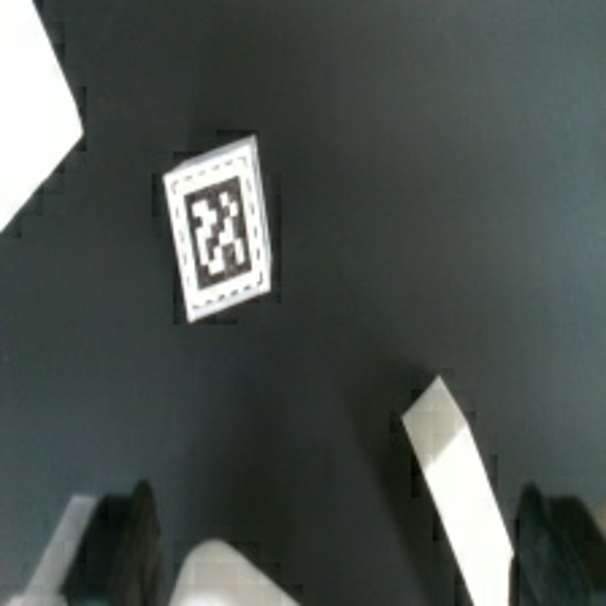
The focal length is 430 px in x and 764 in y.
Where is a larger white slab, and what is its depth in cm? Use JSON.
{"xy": [439, 436], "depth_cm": 17.6}
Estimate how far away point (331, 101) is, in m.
0.179
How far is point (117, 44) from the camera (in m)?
0.170
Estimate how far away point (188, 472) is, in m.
0.197
